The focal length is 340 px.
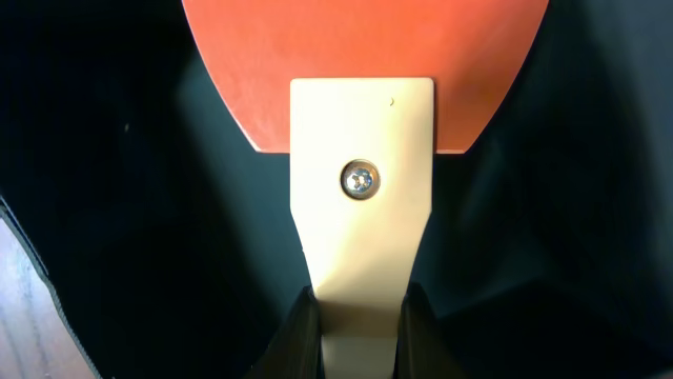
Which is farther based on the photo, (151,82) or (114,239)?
(151,82)

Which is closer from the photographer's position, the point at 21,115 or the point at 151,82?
the point at 21,115

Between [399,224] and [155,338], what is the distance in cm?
12.0

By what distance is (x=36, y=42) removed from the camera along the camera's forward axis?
11.7cm

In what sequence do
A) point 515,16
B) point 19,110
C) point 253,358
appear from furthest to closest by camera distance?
point 253,358
point 19,110
point 515,16

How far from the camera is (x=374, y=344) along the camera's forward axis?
6.4cm

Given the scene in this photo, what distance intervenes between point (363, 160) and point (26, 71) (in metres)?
0.13

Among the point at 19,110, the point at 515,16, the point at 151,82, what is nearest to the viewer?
the point at 515,16

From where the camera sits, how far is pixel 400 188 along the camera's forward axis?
0.07 metres

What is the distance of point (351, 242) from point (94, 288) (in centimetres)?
10.1

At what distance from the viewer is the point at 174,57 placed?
0.542 ft

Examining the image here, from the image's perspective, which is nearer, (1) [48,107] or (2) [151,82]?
(1) [48,107]

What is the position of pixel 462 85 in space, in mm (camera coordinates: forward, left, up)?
(77, -29, 23)

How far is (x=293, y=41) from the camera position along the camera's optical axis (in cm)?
7.8

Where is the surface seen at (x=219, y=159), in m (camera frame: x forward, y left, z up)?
(0.176, 0.059, 0.015)

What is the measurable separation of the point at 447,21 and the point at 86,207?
13.8 cm

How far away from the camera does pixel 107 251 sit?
13.2 centimetres

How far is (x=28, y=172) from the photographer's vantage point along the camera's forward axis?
11.0cm

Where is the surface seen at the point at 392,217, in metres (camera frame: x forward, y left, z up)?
(0.076, -0.013, -0.007)

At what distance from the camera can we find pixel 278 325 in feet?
0.63

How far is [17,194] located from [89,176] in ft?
0.10

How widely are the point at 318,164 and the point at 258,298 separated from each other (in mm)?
138

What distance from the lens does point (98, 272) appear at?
4.87 inches
